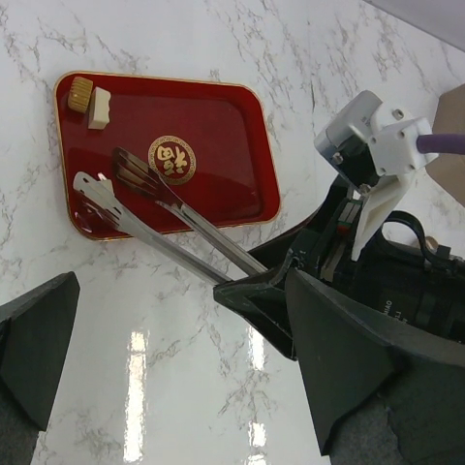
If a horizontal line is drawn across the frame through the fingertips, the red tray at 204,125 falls above it.
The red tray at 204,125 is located 32 cm from the end effector's fingertips.
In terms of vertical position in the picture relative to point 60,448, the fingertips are further up.
